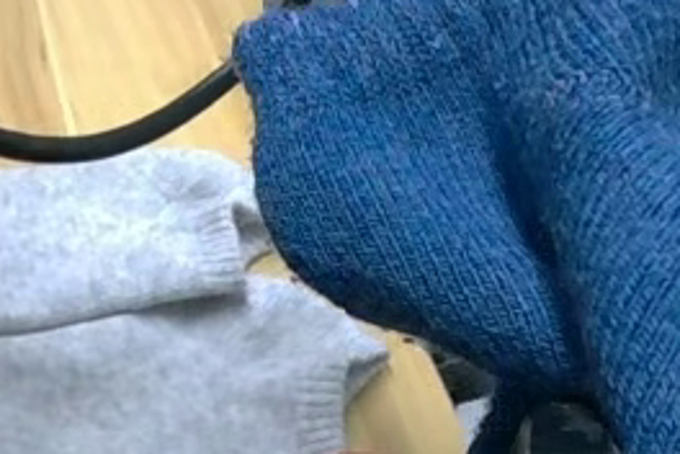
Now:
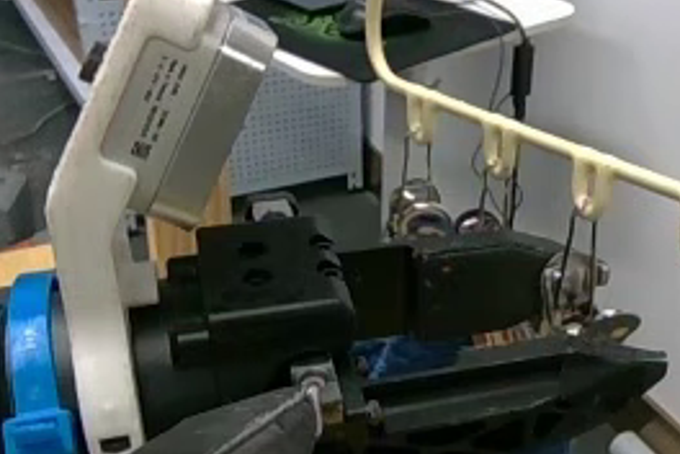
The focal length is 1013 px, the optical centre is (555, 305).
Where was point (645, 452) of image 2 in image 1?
hidden
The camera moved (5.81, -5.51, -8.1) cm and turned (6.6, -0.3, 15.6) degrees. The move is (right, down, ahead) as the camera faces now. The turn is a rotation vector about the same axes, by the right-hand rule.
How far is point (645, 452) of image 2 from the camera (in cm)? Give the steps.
Match in image 1: hidden, so can't triangulate
Depth by eye ≈ 141.9 cm
